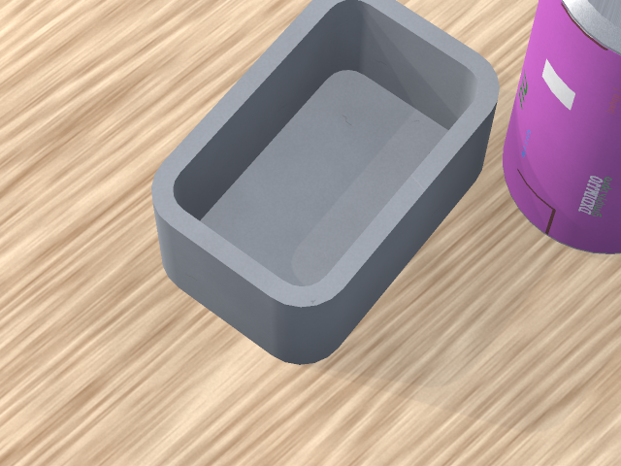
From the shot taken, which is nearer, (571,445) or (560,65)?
(560,65)

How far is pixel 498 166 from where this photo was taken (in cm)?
55.5

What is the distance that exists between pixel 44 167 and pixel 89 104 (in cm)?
2.8

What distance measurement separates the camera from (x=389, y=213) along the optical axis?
1.624 ft

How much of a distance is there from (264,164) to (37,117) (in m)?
0.080

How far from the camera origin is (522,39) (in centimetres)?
57.7

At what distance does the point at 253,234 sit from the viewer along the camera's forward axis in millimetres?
539

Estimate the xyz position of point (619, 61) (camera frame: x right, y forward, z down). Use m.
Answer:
(0.082, 0.439, -0.045)

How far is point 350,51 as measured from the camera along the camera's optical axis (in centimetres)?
55.6

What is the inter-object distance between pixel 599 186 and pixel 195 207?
128mm

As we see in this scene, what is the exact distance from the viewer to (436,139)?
1.822 ft

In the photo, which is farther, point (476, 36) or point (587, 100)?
point (476, 36)

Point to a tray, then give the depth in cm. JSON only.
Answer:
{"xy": [323, 173], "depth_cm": 54.9}

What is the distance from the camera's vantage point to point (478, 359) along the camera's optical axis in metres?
0.524

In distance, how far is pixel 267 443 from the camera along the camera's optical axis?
0.511m

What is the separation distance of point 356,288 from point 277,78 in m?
0.075

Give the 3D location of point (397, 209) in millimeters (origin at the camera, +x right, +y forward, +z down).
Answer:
(26, 496, -7)

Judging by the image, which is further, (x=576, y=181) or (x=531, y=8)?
(x=531, y=8)
